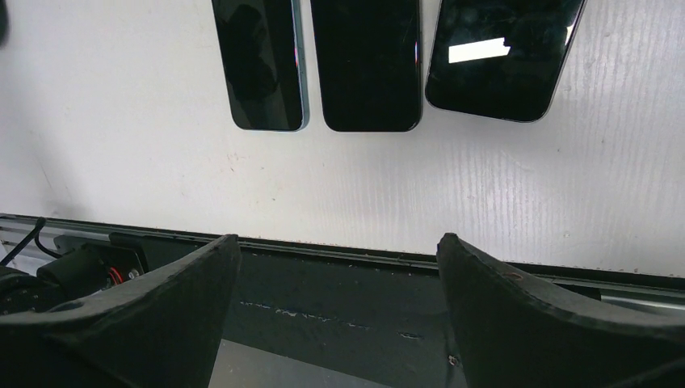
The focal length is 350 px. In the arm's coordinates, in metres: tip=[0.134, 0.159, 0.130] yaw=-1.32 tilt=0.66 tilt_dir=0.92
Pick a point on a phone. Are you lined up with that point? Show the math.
Phone: pixel (367, 31)
Going straight down, the gripper lands at: (413, 166)
Error right in the image ≈ -0.033 m
Error up in the image ≈ 0.088 m
Image right, in the arm's axes = (cos(yaw), sin(yaw)) = (cos(-1.32), sin(-1.32)) = (0.248, -0.969)
Image up, in the arm's axes = (-sin(yaw), cos(yaw)) = (0.969, 0.248)
Move = error right × image right + error up × image up = -0.033 × (0.248, -0.969) + 0.088 × (0.969, 0.248) = (0.077, 0.054) m
New position = tip + move = (0.134, 0.159) + (0.077, 0.054) = (0.211, 0.213) m
Distance to move = √(0.077² + 0.054²) = 0.094 m
Lined up (within 0.02 m)? 0.094 ≥ 0.02, so no
